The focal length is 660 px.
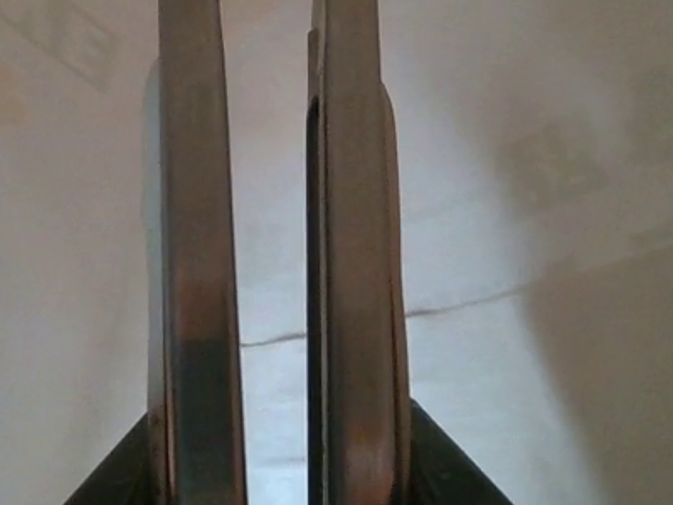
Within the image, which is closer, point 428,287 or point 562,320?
point 562,320

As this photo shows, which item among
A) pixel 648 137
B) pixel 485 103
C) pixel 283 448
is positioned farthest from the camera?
pixel 283 448

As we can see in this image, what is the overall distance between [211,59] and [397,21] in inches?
6.40

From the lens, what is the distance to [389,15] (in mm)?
228

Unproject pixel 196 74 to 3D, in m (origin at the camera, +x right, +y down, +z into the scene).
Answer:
(-0.017, -0.022, 0.078)

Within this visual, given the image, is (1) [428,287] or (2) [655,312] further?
(1) [428,287]

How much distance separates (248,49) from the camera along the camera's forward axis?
0.262 meters

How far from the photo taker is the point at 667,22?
185 millimetres

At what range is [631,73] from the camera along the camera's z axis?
191 millimetres

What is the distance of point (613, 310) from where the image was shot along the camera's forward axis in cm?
20.3

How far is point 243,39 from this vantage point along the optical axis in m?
0.262

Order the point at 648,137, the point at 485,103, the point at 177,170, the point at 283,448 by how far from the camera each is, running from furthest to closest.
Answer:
1. the point at 283,448
2. the point at 485,103
3. the point at 648,137
4. the point at 177,170

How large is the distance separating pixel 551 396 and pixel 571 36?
111mm

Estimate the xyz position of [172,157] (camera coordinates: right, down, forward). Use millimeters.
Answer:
(-20, -11, 76)

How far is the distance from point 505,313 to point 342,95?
0.156 metres

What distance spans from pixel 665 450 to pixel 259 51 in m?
0.194

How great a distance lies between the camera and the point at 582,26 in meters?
0.196

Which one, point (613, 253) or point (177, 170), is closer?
point (177, 170)

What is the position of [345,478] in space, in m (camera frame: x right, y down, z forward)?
(0.001, 0.024, 0.072)

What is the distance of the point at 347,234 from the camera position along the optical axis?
0.077 m

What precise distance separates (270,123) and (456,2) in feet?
0.283

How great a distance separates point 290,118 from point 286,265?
0.059 m

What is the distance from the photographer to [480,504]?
0.228 feet
